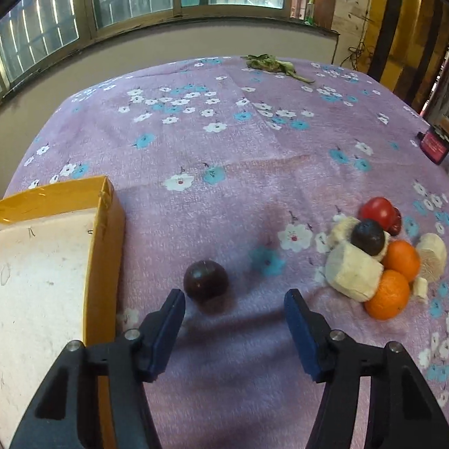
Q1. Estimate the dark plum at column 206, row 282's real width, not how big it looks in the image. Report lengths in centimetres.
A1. About 2.8 centimetres.

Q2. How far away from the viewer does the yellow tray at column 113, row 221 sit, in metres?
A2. About 0.133 metres.

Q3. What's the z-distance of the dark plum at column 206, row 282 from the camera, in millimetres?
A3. About 121 millimetres.

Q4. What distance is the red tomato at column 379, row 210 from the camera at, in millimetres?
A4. About 138 millimetres.

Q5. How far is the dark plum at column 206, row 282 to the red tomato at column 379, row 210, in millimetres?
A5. About 140 millimetres.

